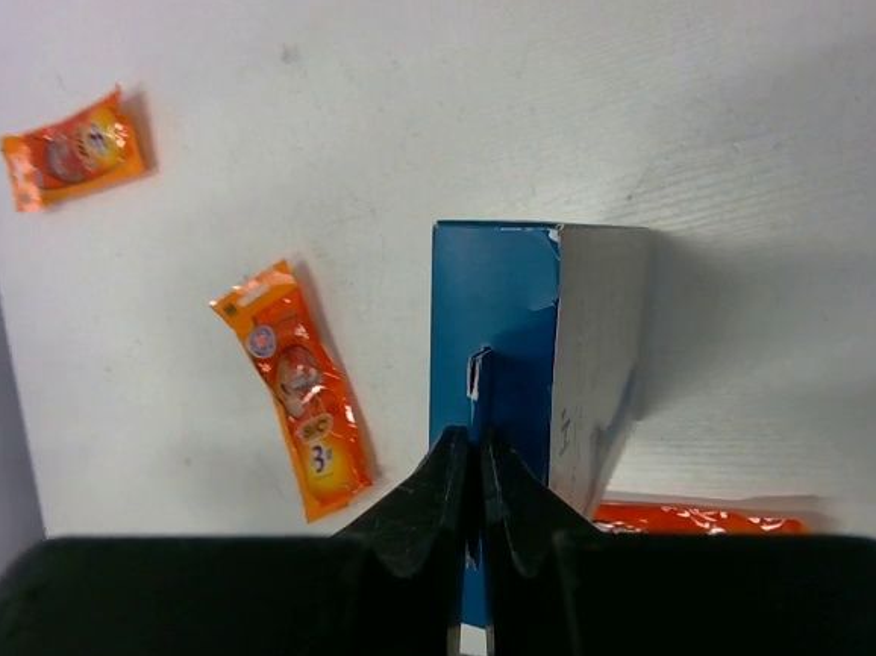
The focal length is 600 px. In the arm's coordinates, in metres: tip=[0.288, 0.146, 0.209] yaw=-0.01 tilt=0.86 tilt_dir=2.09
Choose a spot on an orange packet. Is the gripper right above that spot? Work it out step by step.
Orange packet: at (264, 311)
Where the gripper would land: (658, 339)
Gap right in the image ≈ -0.278 m
Gap up in the image ≈ 0.004 m
Image right, in the arm's axes = (cos(yaw), sin(yaw)) = (cos(-0.01), sin(-0.01)) = (1.000, -0.010)
Image up, in the arm's axes = (-sin(yaw), cos(yaw)) = (0.010, 1.000)
Move = gap right × image right + gap up × image up = -0.278 × (1.000, -0.010) + 0.004 × (0.010, 1.000) = (-0.278, 0.007) m
Target = tip + move = (0.288, 0.146) + (-0.278, 0.007) = (0.010, 0.153) m
Length of the move = √((-0.278)² + 0.007²) = 0.278 m
Lined up (within 0.02 m)? 0.278 ≥ 0.02, so no
